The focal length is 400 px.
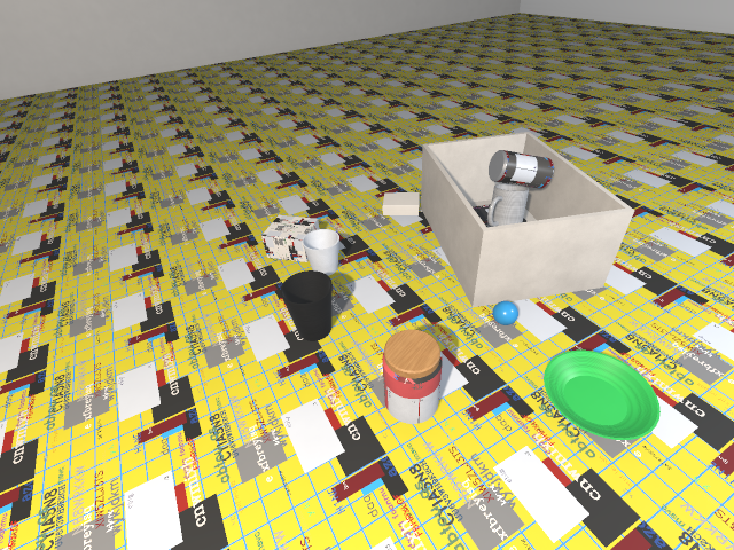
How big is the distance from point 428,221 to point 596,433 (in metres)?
0.593

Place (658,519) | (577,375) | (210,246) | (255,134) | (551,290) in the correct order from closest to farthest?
1. (658,519)
2. (577,375)
3. (551,290)
4. (210,246)
5. (255,134)

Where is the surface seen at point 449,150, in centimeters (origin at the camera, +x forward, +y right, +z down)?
(94.3, 19.4, -29.4)

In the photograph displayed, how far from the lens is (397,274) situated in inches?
32.98

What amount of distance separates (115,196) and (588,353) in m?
1.301

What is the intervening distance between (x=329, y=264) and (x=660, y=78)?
1.892 meters

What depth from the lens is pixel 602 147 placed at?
1262 millimetres

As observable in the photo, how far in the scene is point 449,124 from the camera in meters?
1.504

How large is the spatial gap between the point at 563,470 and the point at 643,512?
0.090 meters

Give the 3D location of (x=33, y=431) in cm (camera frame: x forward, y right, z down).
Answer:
(60.3, -50.4, 23.7)

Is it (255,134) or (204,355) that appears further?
(255,134)

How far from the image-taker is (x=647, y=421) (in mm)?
536

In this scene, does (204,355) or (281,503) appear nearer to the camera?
(281,503)

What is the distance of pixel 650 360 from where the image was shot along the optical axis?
2.078 feet

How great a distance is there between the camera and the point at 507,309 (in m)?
0.683

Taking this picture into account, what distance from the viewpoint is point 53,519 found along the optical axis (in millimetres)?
504

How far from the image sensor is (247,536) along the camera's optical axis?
47.6 centimetres
